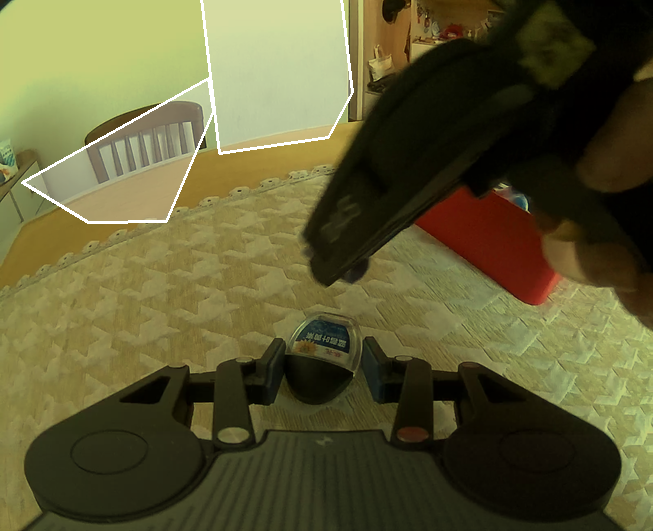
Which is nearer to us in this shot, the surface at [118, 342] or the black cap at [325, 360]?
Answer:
the black cap at [325, 360]
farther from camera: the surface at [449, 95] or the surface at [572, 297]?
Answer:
the surface at [572, 297]
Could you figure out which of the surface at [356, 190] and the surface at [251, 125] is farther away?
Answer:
the surface at [251, 125]
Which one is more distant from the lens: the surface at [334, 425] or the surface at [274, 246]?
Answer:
the surface at [274, 246]
